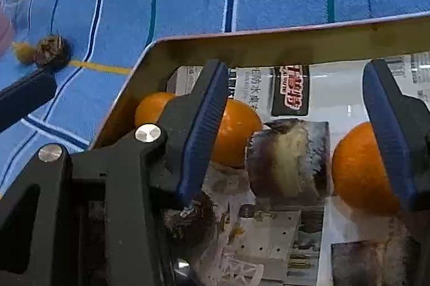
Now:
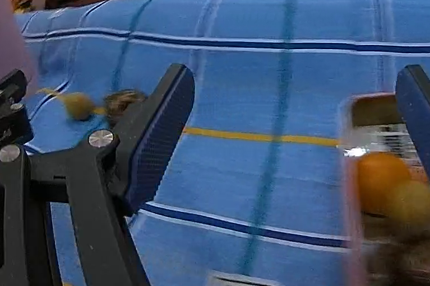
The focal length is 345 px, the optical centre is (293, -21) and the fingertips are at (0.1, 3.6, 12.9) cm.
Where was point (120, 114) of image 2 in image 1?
[42, 55]
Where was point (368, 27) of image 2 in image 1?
out of view
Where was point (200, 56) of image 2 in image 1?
[100, 1]
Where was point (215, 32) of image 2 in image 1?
out of view
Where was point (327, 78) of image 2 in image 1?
[183, 15]
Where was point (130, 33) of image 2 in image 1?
out of view
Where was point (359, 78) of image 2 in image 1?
[209, 15]
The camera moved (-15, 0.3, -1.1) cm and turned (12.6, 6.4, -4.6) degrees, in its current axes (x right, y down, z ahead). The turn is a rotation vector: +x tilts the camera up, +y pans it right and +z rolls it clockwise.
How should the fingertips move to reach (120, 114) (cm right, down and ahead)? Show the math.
In image 1: (42, 55)
Lens distortion: too large to triangulate
Depth by eye: about 22.7 cm
Right of the camera: about -13.2 cm
Down from the camera: about 10.4 cm
From the fingertips = (right, down, depth) - fingertips = (-13.2, 10.4, 22.7) - (0.1, 3.6, 12.9) = (-13.3, 6.8, 9.8) cm
Between the fingers? no
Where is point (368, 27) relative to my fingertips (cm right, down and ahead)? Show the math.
In image 1: out of view, so can't triangulate
Depth by eye: about 27.5 cm
Right of the camera: about 6.1 cm
Down from the camera: about 4.0 cm
From the fingertips = (right, down, depth) - fingertips = (6.1, 4.0, 27.5) - (0.1, 3.6, 12.9) = (6.0, 0.4, 14.6) cm
Between the fingers? no
